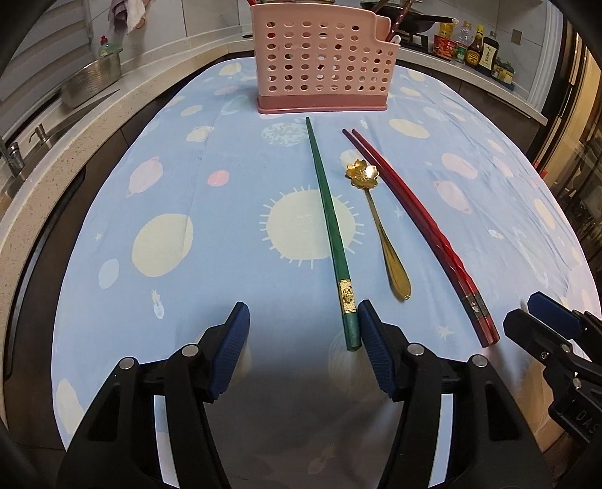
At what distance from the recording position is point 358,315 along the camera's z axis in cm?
11.9

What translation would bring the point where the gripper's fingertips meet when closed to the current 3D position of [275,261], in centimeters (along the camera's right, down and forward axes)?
(-1.6, -2.4, 1.1)

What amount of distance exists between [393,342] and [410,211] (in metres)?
0.12

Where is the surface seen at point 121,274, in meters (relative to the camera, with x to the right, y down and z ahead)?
(-0.133, 0.022, 0.131)

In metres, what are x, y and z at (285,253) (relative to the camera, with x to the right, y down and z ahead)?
(-0.010, 0.006, 0.145)

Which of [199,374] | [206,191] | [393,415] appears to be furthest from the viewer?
[206,191]

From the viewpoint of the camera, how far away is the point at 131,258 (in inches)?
5.45

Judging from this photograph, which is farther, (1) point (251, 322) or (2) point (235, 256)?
(2) point (235, 256)

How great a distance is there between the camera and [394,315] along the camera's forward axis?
0.12 meters

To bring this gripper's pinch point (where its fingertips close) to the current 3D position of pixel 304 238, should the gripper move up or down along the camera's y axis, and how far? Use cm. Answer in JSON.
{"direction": "up", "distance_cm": 3.8}

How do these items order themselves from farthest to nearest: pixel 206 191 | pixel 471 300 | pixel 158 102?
pixel 158 102, pixel 206 191, pixel 471 300

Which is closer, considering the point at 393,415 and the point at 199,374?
the point at 199,374

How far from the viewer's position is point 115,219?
0.16 metres

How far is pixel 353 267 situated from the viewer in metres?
0.14

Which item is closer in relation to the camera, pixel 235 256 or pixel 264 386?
pixel 264 386

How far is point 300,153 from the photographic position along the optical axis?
20.4 centimetres

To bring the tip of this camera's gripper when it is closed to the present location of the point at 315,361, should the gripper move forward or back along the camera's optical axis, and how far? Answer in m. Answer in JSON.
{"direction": "back", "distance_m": 0.022}

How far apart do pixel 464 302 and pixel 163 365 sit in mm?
171

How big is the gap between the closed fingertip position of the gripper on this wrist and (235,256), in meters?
0.05

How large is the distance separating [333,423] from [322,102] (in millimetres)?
317

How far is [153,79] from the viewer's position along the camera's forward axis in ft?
0.91

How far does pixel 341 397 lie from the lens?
0.319ft

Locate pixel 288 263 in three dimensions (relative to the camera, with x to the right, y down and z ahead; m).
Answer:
(-0.008, 0.012, 0.141)

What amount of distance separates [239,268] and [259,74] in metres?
0.23

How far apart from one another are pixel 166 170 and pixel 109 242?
0.09m

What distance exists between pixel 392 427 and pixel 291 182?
0.18 meters

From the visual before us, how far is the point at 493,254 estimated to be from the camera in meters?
0.14
